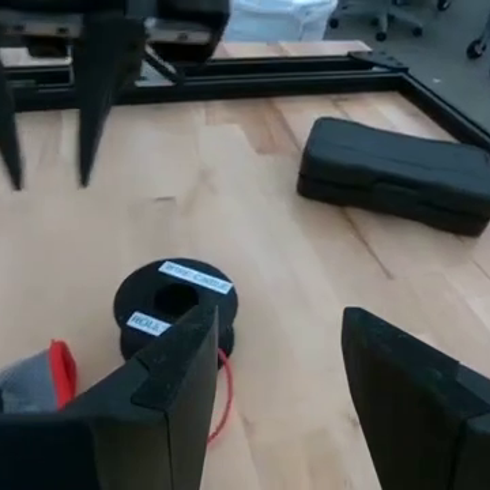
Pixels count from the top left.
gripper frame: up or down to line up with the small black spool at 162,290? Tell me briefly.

It's down in the gripper's frame.

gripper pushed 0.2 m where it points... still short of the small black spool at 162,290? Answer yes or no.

no

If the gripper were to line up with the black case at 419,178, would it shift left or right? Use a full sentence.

For alignment with the black case at 419,178, the direction of travel is right.

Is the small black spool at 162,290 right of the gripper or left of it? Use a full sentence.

With respect to the fingers, the small black spool at 162,290 is located on the left.

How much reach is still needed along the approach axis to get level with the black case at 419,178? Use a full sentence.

Counting only the direction the gripper points, the black case at 419,178 is ahead of the jaw tips by 0.242 m.

